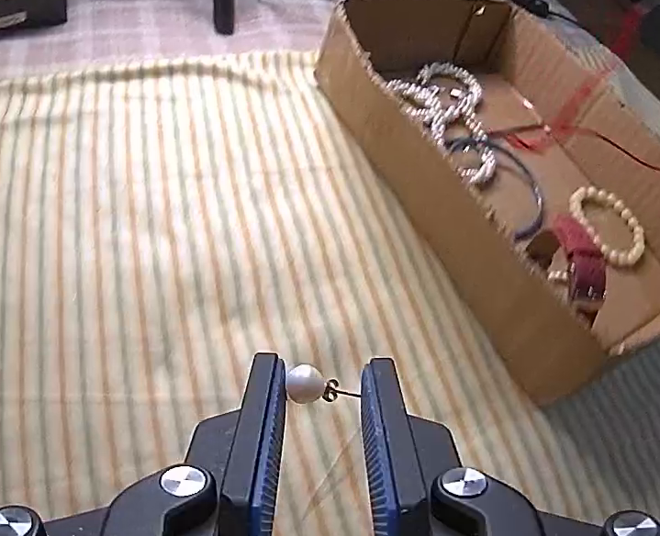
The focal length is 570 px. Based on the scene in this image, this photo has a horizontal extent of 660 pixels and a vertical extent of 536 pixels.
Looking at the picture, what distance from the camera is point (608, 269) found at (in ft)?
1.05

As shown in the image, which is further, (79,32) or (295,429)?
(79,32)

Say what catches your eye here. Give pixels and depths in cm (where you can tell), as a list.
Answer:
- box [437, 211]: 28.1 cm
- cream bead bracelet [611, 225]
- pearl earring [306, 383]: 13.6 cm

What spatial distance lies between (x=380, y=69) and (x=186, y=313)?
0.23 metres

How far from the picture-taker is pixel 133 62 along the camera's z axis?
32.5 cm

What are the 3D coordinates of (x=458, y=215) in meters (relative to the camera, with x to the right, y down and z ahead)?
(0.061, -0.025, 0.262)

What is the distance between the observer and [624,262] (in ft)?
1.05

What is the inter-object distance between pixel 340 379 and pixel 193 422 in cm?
6.7

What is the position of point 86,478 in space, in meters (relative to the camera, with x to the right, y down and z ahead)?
(-0.093, 0.083, 0.195)

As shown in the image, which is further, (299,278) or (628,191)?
(628,191)

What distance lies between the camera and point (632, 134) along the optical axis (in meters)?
0.34

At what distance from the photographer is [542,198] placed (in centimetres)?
34.7

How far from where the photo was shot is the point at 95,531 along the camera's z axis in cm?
7.4

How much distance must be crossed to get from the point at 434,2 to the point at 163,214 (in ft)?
0.78

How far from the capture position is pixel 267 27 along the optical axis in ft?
1.32

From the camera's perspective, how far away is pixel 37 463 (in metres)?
0.19

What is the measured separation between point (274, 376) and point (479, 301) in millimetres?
184

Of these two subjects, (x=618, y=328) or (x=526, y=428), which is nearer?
(x=526, y=428)
